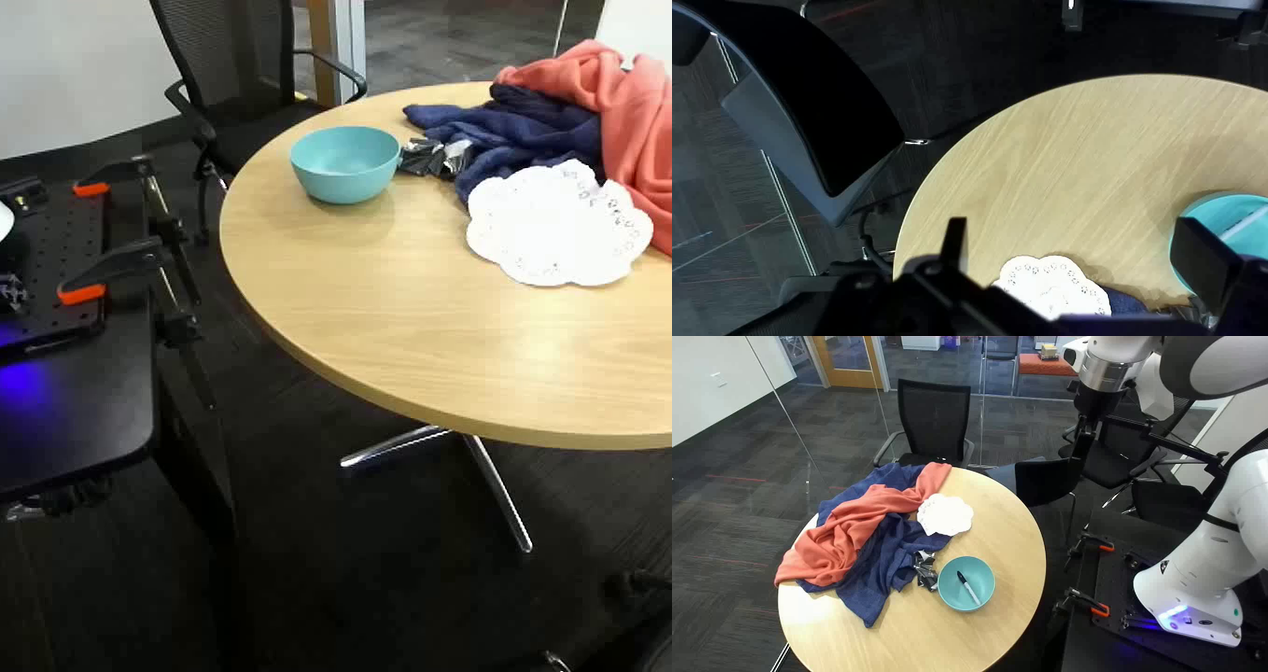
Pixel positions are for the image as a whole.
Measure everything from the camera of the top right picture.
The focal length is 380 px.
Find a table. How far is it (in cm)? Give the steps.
Location: (1077, 151)
Opposite edges: (1109, 77), (1109, 285)
Apparent span = 285 - 77 = 208 px
Actual span ≈ 33.7 cm
Depth = focal length × actual span / apparent span = 380 × 33.7 / 208 = 61.6 cm
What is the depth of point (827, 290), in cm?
105.0
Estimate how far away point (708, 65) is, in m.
1.57
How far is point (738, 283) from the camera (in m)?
1.93
